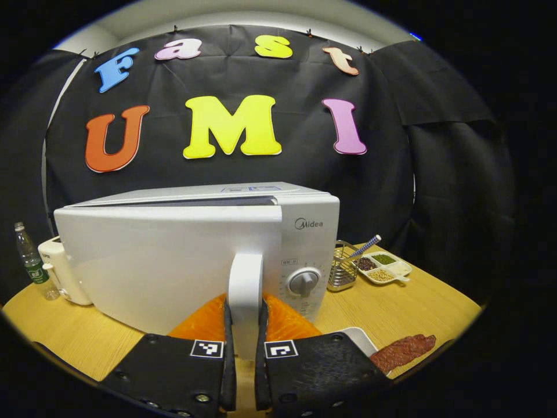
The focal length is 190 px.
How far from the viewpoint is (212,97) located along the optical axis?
0.546 meters

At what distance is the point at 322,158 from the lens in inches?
26.62

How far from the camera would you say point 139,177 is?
19.50 inches

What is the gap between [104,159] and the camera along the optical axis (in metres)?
0.423

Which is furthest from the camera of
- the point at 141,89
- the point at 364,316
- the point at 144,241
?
the point at 141,89

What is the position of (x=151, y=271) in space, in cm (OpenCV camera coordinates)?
(-11.3, 6.6, 13.0)

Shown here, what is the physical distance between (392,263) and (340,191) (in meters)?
0.379

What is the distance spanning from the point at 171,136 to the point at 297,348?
695 millimetres

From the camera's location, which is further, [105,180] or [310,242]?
[105,180]

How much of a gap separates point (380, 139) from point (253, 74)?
0.621 metres

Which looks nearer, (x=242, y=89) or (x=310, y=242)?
(x=310, y=242)

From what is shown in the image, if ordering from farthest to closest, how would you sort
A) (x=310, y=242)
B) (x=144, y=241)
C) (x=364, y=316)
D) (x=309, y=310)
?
(x=364, y=316), (x=309, y=310), (x=310, y=242), (x=144, y=241)

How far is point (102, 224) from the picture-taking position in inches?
4.70

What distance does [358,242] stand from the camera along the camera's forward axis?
72.4 cm

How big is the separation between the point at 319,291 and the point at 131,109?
84.5 centimetres

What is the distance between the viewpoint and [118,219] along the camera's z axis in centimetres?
12.2

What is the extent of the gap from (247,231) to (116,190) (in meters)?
0.639

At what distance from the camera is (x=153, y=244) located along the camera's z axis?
0.127 meters

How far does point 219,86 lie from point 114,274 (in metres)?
0.751

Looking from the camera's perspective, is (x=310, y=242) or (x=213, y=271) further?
(x=310, y=242)

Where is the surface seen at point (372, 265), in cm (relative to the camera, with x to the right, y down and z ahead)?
(24.9, 16.0, 41.9)

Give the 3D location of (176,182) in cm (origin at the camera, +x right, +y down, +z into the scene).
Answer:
(-34.1, -10.4, 54.9)

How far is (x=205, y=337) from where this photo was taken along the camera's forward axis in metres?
0.072
